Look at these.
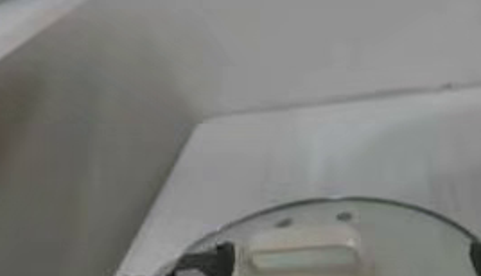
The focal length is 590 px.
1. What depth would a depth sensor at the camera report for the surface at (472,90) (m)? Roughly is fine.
0.69 m.
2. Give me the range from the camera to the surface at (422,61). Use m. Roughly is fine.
0.70 m.
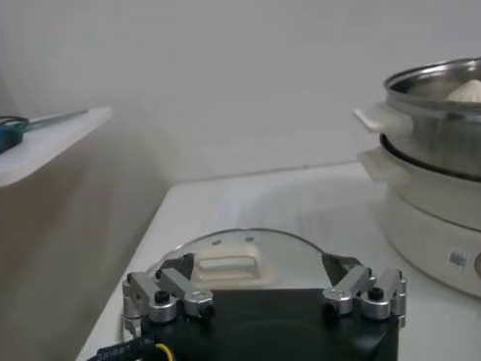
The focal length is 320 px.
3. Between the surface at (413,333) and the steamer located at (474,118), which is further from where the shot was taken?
The surface at (413,333).
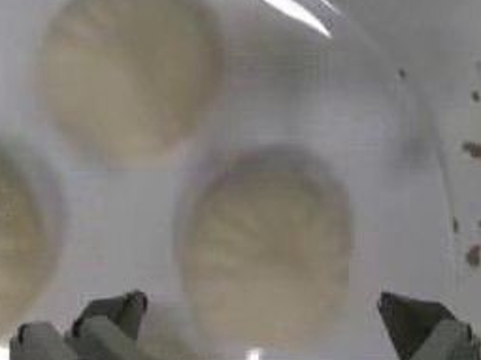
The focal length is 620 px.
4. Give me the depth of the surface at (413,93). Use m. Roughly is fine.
0.32 m.
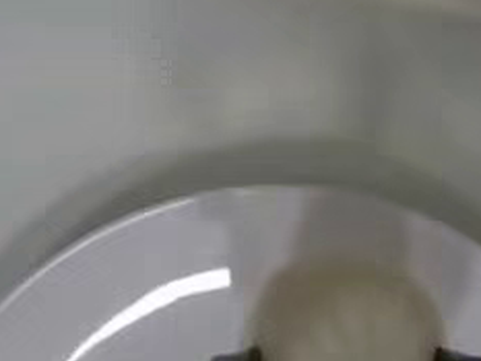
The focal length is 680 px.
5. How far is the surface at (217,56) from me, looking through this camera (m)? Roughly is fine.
0.32 m.
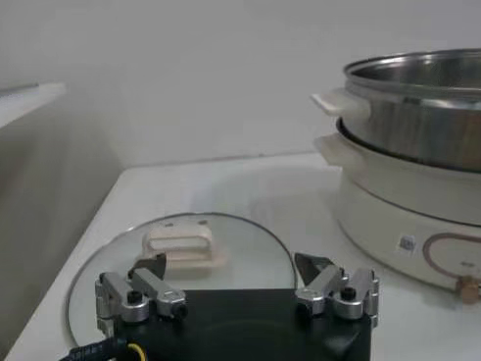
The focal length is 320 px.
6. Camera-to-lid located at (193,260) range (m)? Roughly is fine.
0.38 m.
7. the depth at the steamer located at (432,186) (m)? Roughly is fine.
0.32 m.
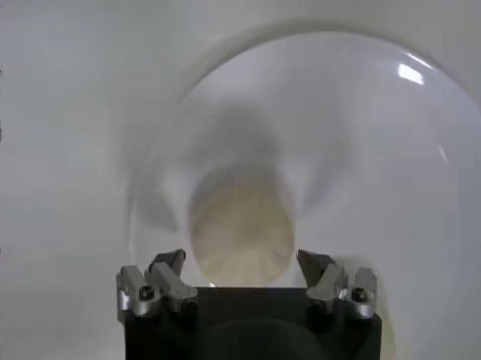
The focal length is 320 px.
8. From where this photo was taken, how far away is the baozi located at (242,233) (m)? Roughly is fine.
0.25 m.
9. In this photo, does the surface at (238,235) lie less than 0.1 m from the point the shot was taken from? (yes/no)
No.
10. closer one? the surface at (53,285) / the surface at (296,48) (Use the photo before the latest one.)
The surface at (53,285).
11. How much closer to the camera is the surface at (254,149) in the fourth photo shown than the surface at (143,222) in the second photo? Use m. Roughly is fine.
0.50 m.
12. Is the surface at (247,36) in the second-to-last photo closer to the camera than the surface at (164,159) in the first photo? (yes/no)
Yes.
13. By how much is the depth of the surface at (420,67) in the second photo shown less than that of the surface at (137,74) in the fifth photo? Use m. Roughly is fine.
0.18 m.
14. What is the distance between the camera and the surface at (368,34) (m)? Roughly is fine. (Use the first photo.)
0.70 m.
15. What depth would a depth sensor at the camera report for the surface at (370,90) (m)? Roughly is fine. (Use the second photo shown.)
0.67 m.
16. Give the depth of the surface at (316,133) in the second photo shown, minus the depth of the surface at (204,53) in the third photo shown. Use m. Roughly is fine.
0.41 m.
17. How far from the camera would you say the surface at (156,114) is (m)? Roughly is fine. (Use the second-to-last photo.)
0.68 m.
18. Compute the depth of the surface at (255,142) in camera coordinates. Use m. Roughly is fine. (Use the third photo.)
0.30 m.
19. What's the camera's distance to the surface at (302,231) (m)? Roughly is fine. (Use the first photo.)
0.40 m.
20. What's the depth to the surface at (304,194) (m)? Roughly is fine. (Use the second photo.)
0.63 m.
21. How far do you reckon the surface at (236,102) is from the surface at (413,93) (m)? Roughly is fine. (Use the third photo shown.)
0.10 m.
